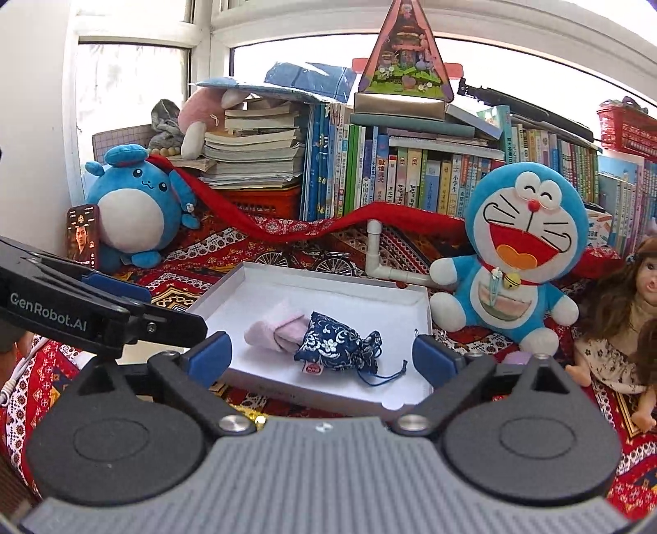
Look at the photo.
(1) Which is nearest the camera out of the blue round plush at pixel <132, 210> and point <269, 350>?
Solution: point <269, 350>
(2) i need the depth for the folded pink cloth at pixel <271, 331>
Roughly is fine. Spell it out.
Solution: thirty-three centimetres
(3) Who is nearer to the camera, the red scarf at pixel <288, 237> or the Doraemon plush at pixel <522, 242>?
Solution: the Doraemon plush
